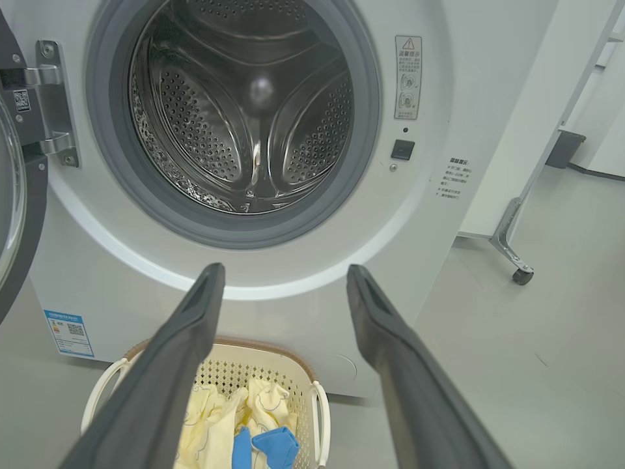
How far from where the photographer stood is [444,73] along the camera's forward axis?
33.5 cm

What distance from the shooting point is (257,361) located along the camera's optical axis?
0.514 meters

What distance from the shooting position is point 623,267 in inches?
53.35

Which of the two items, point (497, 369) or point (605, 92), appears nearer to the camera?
point (497, 369)

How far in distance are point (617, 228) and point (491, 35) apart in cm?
205.7

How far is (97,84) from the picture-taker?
32.5 centimetres

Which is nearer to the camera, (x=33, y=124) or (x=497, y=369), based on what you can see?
(x=33, y=124)

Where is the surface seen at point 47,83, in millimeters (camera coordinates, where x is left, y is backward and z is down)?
(284, -306, -164)

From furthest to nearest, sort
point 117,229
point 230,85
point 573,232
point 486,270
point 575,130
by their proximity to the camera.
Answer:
1. point 575,130
2. point 573,232
3. point 486,270
4. point 230,85
5. point 117,229

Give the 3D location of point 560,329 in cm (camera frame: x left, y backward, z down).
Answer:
(-69.9, -94.4, 26.8)

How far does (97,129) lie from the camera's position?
35.0 cm

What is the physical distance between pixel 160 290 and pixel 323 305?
0.243 metres

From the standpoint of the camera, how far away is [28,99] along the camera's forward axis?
0.287m

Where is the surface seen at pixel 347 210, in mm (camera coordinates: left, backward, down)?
(-45, -424, -31)

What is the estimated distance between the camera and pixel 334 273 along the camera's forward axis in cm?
45.6

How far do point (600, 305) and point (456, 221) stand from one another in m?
1.031

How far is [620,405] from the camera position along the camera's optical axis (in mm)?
739

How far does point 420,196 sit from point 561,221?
1.741 metres

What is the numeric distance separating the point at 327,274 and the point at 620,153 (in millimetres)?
3748

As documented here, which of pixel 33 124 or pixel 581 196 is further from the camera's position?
pixel 581 196

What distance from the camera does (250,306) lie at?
47.5 cm

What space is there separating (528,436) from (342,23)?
2.555 ft

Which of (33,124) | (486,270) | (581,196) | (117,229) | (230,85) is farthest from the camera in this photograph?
(581,196)
